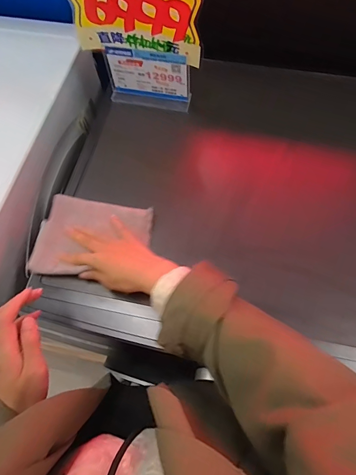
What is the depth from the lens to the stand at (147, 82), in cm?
60.3
